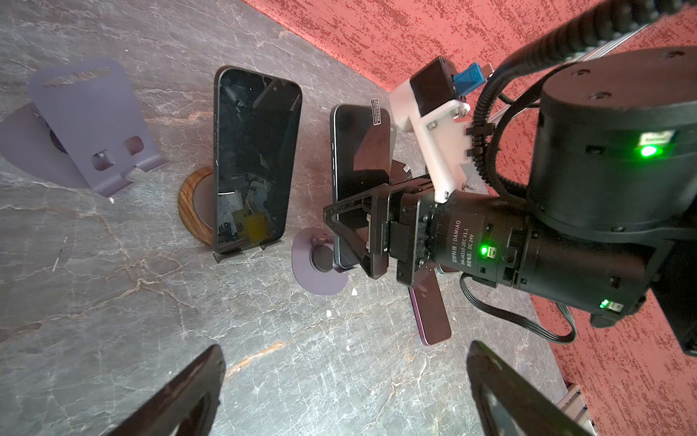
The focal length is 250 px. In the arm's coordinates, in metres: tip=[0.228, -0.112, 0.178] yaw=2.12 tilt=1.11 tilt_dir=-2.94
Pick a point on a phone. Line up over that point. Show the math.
Phone: at (361, 151)
Spot straight below the gripper: (230, 367)
Gap right in the picture ≈ 0.052 m
Gap up in the picture ≈ 0.166 m
Picture right, in the arm's axes = (cos(yaw), sin(yaw)) = (cos(2.12), sin(2.12)) = (-0.522, 0.853)
Picture up, in the arm's axes = (-sin(yaw), cos(yaw)) = (-0.853, -0.522)
Move = gap right · picture right + gap up · picture up = 0.052 · (-0.522, 0.853) + 0.166 · (-0.853, -0.522) = (-0.169, -0.042) m
New position = tip + move = (0.228, -0.112) + (-0.169, -0.042) = (0.059, -0.154) m
Length of the move = √((-0.169)² + (-0.042)²) = 0.174 m
Already lined up (within 0.02 m)? 0.174 ≥ 0.02, so no
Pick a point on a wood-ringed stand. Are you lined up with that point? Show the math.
Wood-ringed stand: at (191, 205)
Spot straight below the gripper: (230, 367)
Gap right in the picture ≈ -0.068 m
Gap up in the picture ≈ 0.128 m
Picture right, in the arm's axes = (cos(yaw), sin(yaw)) = (cos(2.12), sin(2.12)) = (-0.522, 0.853)
Picture up, in the arm's axes = (-sin(yaw), cos(yaw)) = (-0.853, -0.522)
Move = gap right · picture right + gap up · picture up = -0.068 · (-0.522, 0.853) + 0.128 · (-0.853, -0.522) = (-0.074, -0.125) m
New position = tip + move = (0.228, -0.112) + (-0.074, -0.125) = (0.154, -0.237) m
Length of the move = √((-0.074)² + (-0.125)²) = 0.145 m
Lined up (within 0.02 m)? 0.145 ≥ 0.02, so no
